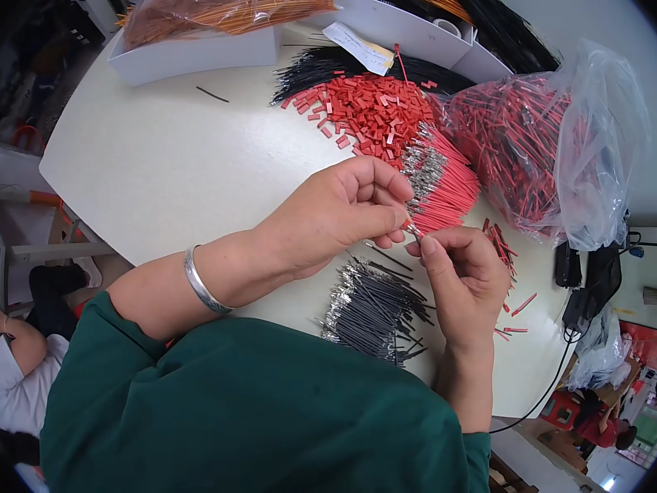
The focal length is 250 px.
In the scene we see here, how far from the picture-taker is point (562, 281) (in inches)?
11.96

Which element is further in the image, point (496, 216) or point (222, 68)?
point (496, 216)

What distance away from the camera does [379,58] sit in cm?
24.8

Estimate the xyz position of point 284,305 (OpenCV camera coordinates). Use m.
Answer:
(-0.047, 0.064, 0.265)

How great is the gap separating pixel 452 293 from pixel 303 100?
0.822 ft

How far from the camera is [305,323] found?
0.265 meters

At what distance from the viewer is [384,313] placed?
25.2 centimetres

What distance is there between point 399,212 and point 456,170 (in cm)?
11.3

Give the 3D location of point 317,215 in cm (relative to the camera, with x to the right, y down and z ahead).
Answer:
(-0.7, -2.1, 16.8)

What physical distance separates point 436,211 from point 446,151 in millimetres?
72

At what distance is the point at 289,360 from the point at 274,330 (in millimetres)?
36

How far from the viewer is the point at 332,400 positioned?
0.556 feet

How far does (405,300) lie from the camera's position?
0.264m

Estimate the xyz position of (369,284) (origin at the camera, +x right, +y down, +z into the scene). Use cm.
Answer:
(4.3, 3.9, 25.9)

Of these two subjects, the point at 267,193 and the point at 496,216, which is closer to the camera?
the point at 267,193

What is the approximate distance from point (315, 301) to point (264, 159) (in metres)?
0.163

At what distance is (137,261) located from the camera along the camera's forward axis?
9.24 inches

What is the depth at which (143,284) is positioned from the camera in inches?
7.27

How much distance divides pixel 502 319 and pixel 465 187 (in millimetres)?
210

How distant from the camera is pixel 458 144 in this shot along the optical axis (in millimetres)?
256
